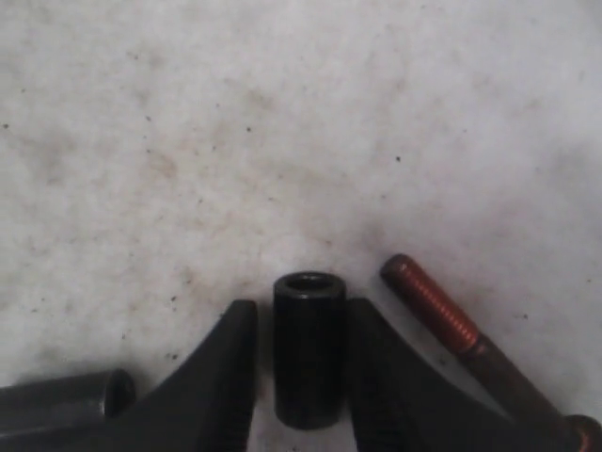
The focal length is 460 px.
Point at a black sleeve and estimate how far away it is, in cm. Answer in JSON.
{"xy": [309, 349], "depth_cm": 10.6}
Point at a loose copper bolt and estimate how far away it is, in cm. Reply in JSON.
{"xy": [442, 315], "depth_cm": 11.3}
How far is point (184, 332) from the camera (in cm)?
12.4
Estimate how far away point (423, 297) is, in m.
0.113
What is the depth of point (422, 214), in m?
0.119
